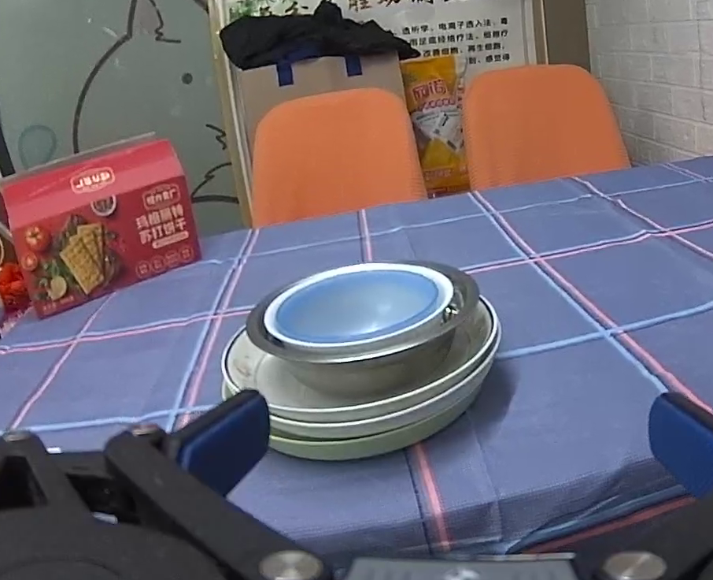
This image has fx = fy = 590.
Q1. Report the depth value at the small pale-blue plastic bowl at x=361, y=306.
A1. approximately 15.7 inches

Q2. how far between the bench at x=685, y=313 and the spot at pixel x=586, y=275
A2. approximately 4.4 inches

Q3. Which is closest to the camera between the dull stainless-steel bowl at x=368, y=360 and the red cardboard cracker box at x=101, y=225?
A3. the dull stainless-steel bowl

